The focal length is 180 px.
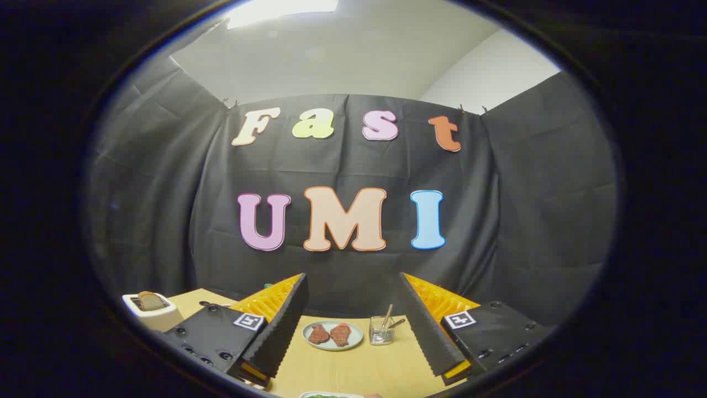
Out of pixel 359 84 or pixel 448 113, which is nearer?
pixel 448 113

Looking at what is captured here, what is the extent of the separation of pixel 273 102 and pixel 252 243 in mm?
944

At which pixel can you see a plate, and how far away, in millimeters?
[333,335], 447 millimeters

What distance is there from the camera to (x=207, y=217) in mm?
719

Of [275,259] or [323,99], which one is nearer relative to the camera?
[275,259]

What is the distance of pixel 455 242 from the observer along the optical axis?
769 mm

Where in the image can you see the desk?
[353,367]

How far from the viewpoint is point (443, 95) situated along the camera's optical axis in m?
1.47

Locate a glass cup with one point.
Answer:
(381, 330)

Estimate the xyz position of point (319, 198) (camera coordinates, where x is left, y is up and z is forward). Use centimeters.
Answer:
(17.0, 3.8, 77.2)

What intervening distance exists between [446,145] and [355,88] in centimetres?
170.3

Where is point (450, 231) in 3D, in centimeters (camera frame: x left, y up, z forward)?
(-44.2, -13.9, 78.9)

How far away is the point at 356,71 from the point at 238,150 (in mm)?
1721

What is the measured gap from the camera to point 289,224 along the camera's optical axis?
0.76m

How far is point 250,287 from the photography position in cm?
70.1

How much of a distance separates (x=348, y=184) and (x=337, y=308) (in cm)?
66.0

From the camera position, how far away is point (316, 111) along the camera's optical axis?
0.84m

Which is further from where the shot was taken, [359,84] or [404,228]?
[359,84]

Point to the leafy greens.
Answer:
(323, 397)

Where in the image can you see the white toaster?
[152, 312]

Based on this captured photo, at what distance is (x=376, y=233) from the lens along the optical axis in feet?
2.51

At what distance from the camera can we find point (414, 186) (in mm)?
807
